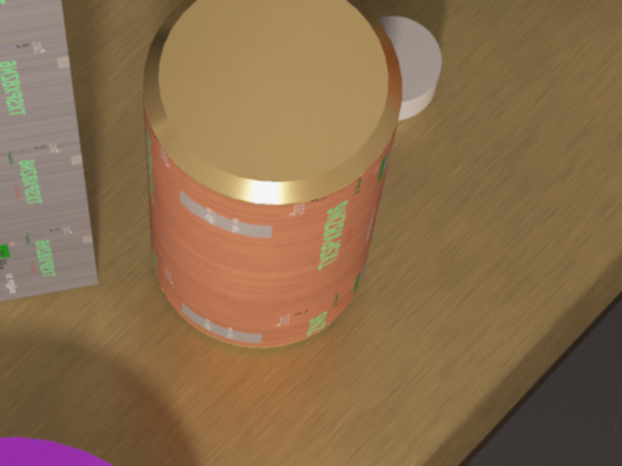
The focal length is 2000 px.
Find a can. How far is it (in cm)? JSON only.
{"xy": [266, 160], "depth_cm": 49.5}
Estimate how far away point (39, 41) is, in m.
0.456
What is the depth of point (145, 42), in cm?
64.1
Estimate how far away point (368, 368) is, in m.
0.605
